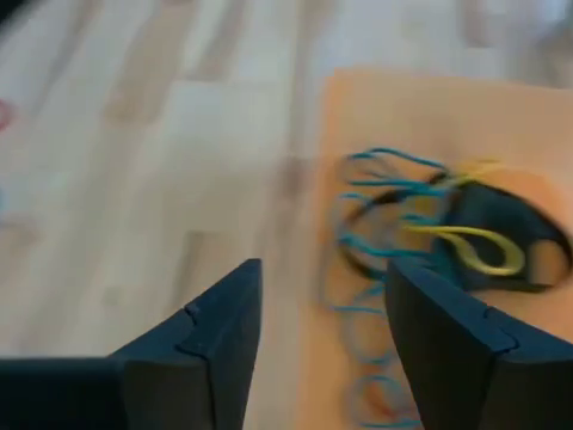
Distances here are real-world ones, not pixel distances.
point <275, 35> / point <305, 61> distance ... 4 centimetres
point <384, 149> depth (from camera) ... 27 centimetres
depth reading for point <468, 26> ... 35 centimetres
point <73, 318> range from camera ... 21 centimetres
